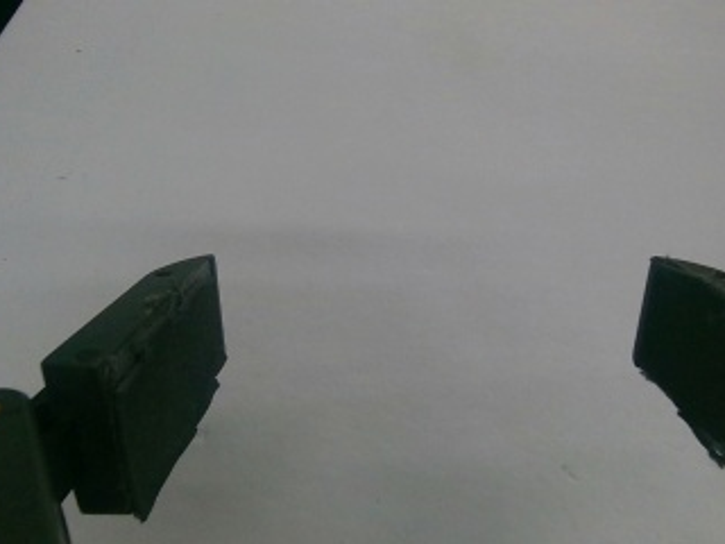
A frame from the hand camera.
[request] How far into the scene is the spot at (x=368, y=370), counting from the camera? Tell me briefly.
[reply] The spot at (x=368, y=370) sits 14.3 centimeters from the camera.
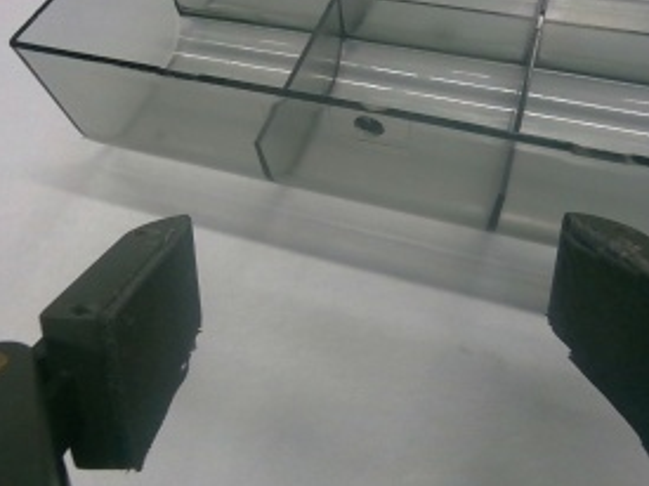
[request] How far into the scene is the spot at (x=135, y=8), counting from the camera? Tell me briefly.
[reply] The spot at (x=135, y=8) sits 16.0 centimeters from the camera.
